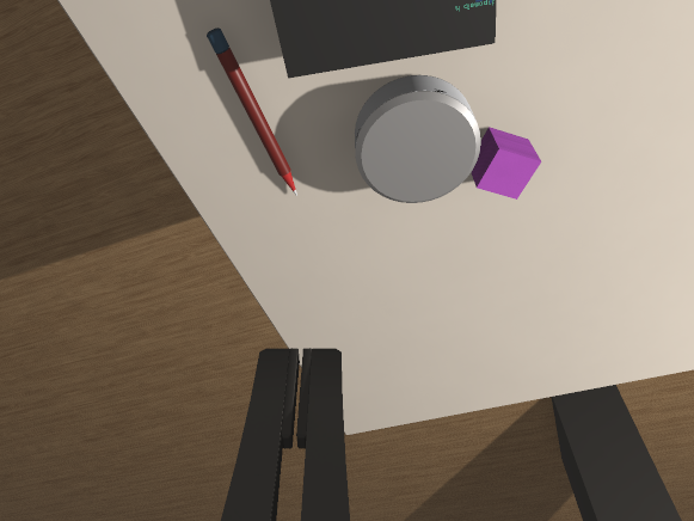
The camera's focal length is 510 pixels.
Give me the depth of the block located at <504, 163>.
around 14.1 inches
Which lies at the greater depth: the pen located at <250, 104> or the spot at pixel <55, 430>?
the spot at pixel <55, 430>
So how far away from us is the spot at pixel <456, 324> in this picture?
around 20.2 inches
How far off is the can located at <416, 139> from the spot at pixel <55, 430>?
around 94.5 inches
The spot at pixel <441, 68> and the spot at pixel <399, 300>: which of them is farther from the lens?
the spot at pixel <399, 300>
Camera-to-can located at <416, 139> range?
around 13.5 inches
Estimate the camera's range to the spot at pixel <505, 61>.
around 13.6 inches
